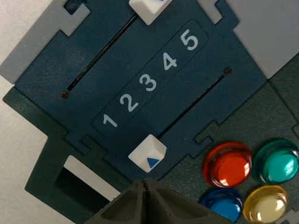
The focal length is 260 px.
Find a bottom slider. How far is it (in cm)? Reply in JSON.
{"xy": [148, 153], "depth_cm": 14.2}
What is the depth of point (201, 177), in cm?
16.9
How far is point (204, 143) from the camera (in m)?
0.159
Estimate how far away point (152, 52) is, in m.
0.134
